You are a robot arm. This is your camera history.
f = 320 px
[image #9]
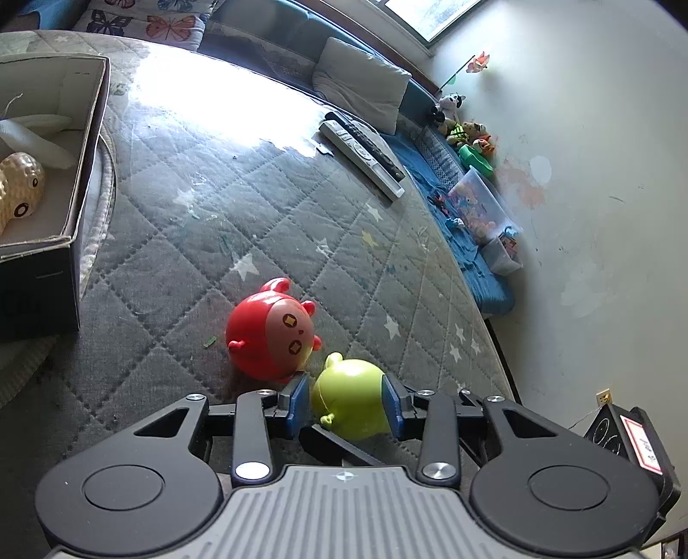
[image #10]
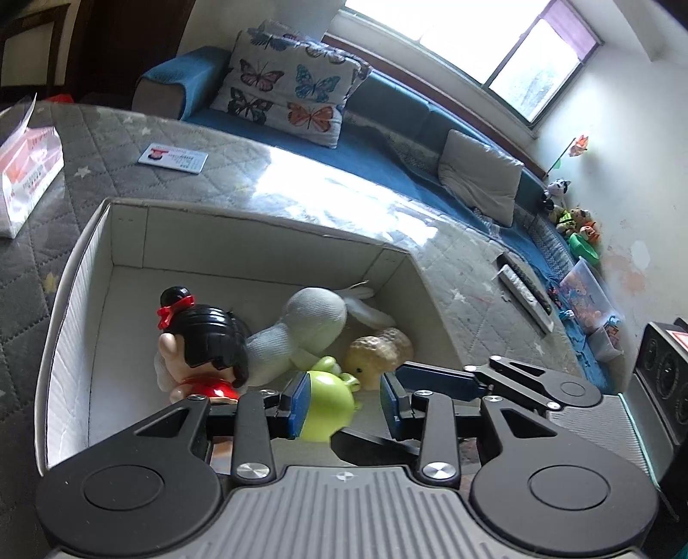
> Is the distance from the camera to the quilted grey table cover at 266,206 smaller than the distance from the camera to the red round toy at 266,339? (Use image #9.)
No
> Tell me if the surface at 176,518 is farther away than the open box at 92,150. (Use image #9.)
No
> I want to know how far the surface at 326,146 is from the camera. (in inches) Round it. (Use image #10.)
Roughly 52 inches.
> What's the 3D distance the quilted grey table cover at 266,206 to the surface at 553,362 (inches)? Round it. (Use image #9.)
~73 inches
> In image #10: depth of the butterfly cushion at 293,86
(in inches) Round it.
I'd estimate 47 inches.
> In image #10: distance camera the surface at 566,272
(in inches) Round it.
Looks like 67 inches.
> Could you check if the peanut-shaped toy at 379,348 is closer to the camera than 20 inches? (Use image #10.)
Yes
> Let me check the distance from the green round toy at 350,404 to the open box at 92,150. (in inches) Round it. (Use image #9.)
About 7 inches.
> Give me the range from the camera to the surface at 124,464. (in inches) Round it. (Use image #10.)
It's roughly 2 inches from the lens.
